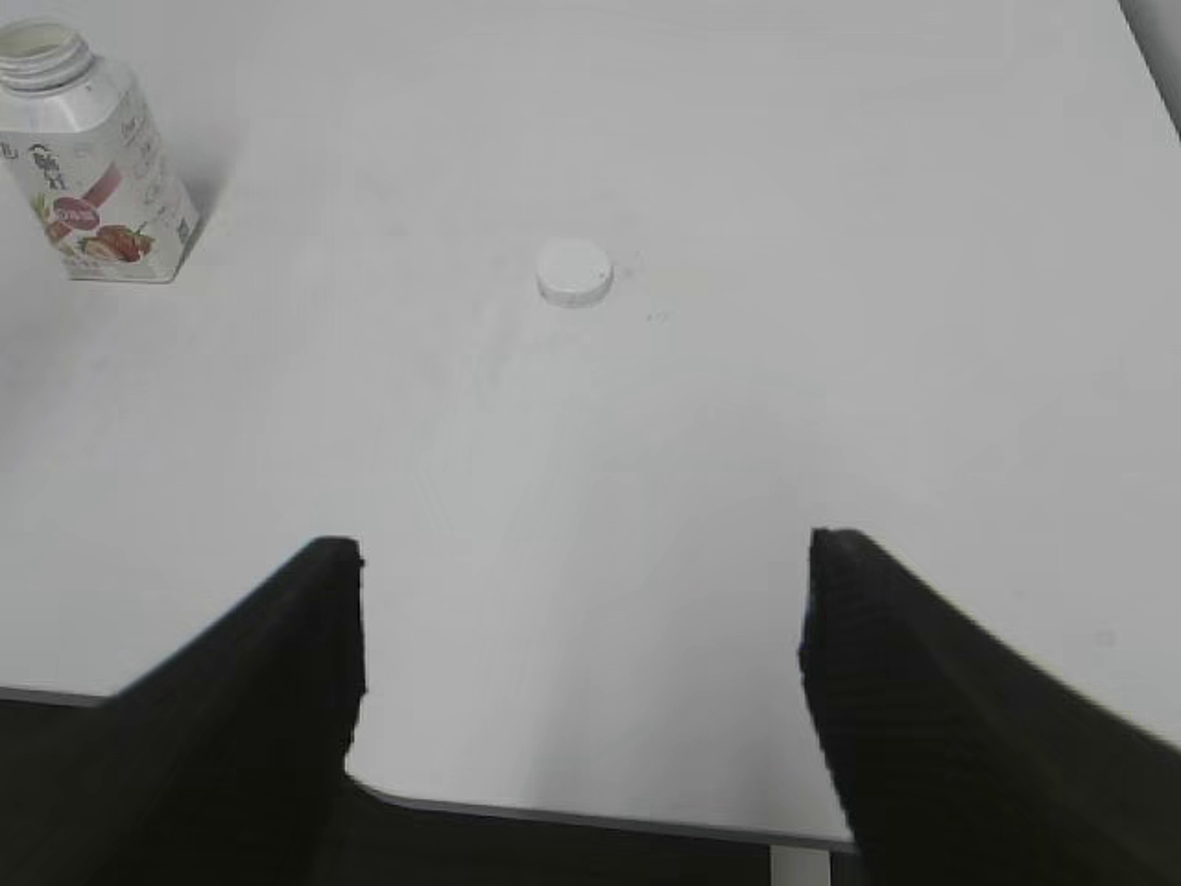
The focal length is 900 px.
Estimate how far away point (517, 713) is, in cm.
33.3
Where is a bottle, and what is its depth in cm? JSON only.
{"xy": [93, 155], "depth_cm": 40.5}
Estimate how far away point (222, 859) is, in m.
0.078
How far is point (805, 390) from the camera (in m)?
0.420
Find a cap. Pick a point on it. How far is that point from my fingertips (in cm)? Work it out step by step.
Where the fingertips would meet: pixel (586, 598), depth ≈ 12.1 cm
Cap: pixel (574, 275), depth ≈ 45.5 cm
Forward = object depth - fingertip depth = 45.5 - 12.1 = 33.4 cm
Right of the fingertips ≈ -0.9 cm
Down from the fingertips ≈ -9.2 cm
Distance = √(forward² + right² + down²) = √(33.4² + (-0.9)² + (-9.2)²) = 34.7 cm
